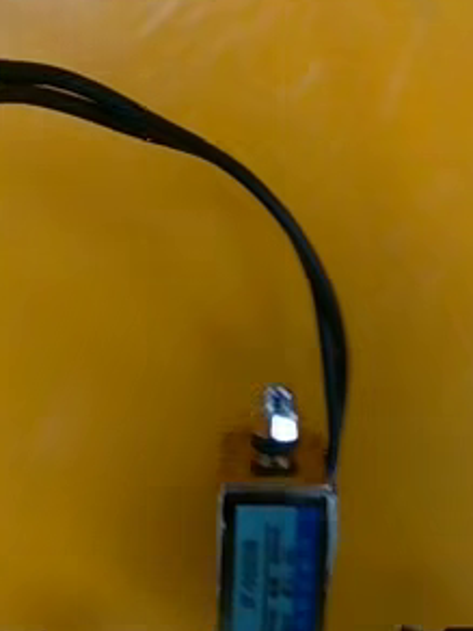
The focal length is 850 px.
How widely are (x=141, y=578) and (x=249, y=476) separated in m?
0.028

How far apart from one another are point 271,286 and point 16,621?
0.059 meters

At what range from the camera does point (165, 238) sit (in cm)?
10.8

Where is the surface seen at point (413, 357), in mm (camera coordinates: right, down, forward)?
(24, 5, 114)

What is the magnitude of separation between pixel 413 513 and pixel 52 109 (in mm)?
73

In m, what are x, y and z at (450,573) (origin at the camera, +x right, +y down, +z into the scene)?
(0.030, 0.036, 0.123)

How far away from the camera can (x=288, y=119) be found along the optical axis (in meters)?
0.105

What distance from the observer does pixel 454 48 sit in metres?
0.104

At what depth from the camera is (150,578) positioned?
120 millimetres

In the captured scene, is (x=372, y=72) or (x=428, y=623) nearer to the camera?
(x=372, y=72)

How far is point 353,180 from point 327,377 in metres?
0.026

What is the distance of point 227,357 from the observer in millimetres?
112

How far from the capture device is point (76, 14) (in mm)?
100

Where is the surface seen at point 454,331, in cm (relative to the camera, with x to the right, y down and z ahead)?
(2.9, 0.2, 11.4)

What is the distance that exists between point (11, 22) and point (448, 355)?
7.0 cm

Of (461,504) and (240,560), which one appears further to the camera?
(461,504)

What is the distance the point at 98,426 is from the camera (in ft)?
0.372

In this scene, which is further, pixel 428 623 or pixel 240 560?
pixel 428 623

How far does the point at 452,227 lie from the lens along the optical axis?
11.0 cm

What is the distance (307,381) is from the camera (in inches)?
4.48

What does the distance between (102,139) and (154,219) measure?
12 millimetres
